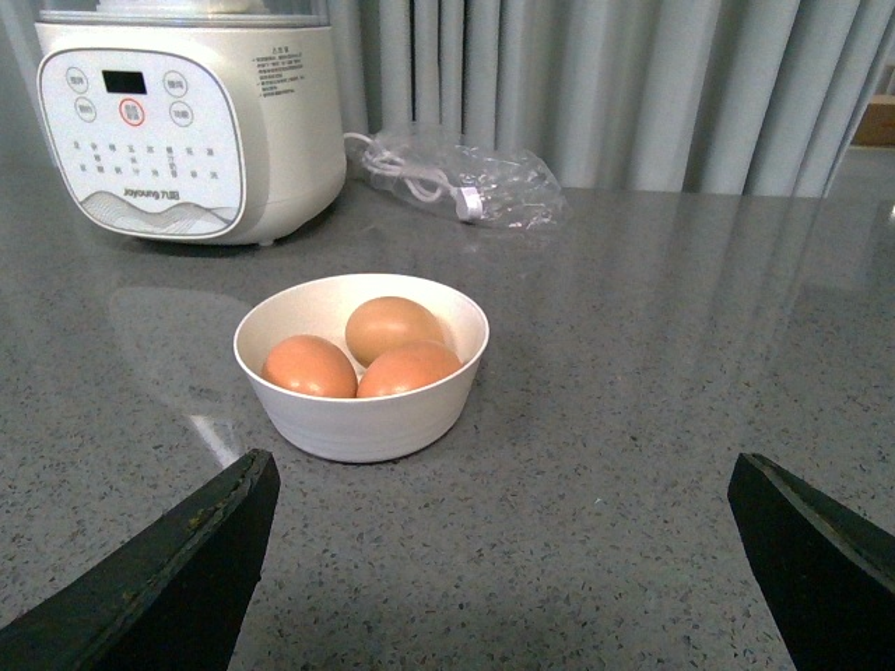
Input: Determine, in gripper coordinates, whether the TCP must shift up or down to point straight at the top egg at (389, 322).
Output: Down
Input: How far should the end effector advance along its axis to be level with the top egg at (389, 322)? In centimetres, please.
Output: 17 centimetres
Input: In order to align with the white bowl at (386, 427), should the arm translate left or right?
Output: Left
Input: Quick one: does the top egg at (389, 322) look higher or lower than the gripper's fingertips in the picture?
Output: Higher
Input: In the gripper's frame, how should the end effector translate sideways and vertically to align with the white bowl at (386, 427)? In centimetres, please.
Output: Left 3 centimetres and down 8 centimetres
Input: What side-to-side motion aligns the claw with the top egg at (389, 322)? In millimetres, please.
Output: Left 38 millimetres
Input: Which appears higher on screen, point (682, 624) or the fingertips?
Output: The fingertips
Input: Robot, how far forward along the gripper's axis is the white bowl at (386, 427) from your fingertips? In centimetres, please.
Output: 11 centimetres
